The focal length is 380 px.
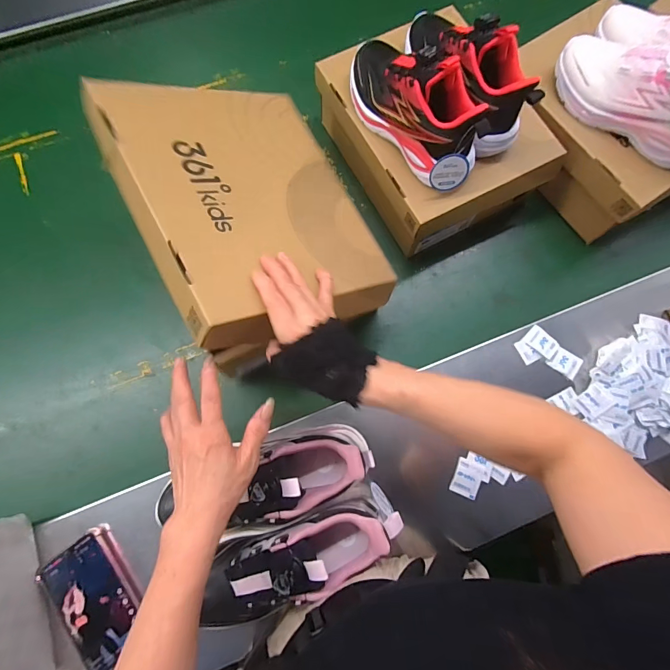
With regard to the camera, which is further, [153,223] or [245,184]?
[245,184]

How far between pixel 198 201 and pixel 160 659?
38.4 cm

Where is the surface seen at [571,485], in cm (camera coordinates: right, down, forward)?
(16.9, 10.7, 26.7)

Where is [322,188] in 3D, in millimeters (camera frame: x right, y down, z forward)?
(-15, -187, 476)

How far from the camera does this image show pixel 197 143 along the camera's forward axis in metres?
0.417

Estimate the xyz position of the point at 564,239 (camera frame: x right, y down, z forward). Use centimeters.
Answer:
(38.1, -15.9, 62.2)

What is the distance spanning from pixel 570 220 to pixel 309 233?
1.485ft

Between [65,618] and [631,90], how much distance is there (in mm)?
952

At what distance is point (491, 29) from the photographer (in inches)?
16.58

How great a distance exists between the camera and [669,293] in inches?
25.31

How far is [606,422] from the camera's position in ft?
1.654

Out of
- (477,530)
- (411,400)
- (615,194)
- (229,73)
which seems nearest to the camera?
(411,400)

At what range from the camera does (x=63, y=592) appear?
1.486 feet

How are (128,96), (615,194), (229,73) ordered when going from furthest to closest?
1. (229,73)
2. (615,194)
3. (128,96)

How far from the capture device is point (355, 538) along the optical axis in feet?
1.452

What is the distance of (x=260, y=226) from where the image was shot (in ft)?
1.325

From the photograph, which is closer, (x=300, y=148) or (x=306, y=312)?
(x=306, y=312)

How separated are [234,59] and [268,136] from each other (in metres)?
0.341

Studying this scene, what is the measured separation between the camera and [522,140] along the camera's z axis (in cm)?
52.6

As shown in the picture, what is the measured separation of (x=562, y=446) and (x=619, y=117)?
18.96 inches

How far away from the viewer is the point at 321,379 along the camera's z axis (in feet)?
1.114

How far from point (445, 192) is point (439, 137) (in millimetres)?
79
